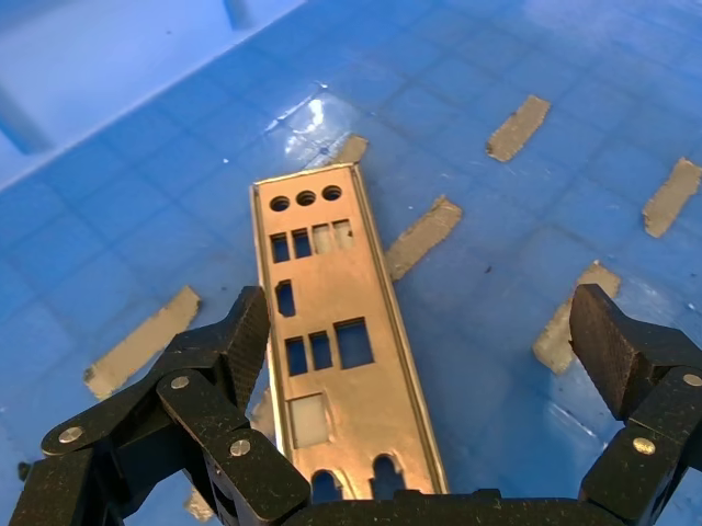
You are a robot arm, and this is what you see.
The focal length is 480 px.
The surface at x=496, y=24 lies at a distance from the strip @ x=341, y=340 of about 0.229 metres.
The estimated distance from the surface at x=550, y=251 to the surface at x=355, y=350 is 0.097 metres.
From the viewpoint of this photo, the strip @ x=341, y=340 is 0.192 metres away.
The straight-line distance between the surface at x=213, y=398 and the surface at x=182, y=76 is 0.241 metres.
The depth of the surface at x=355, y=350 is 0.189 metres.
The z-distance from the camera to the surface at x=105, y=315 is 0.209 metres.
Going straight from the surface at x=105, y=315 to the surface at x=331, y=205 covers 0.108 metres.
